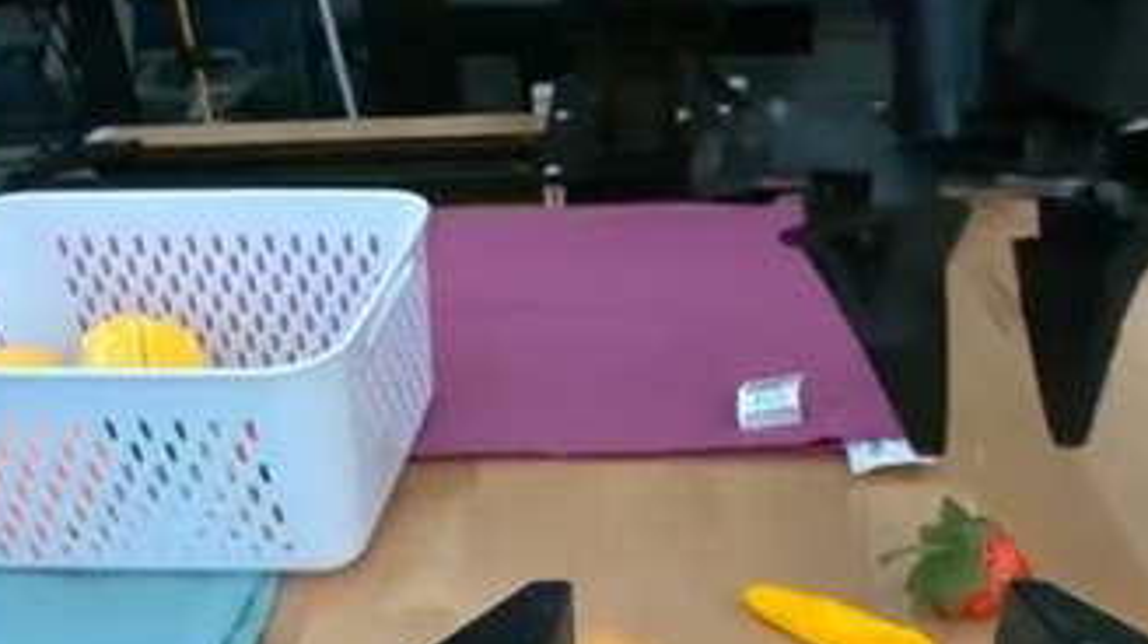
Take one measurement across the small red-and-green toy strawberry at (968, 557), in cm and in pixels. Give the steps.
Actual size ≈ 3.5 cm
Edges: (919, 608), (998, 528)
Size in the image = sqrt((998 - 919)^2 + (608 - 528)^2) = 112 px
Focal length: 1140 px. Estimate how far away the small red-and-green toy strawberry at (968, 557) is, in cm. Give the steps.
Distance from the camera = focal length * actual size / size in the image = 1140 * 3.5 / 112 = 35.6 cm
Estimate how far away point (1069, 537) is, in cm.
39.5
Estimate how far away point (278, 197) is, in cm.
44.8
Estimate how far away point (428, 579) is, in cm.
38.0
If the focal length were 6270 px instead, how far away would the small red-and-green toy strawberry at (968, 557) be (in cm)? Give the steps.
Distance from the camera = focal length * actual size / size in the image = 6270 * 3.5 / 112 = 195.9 cm
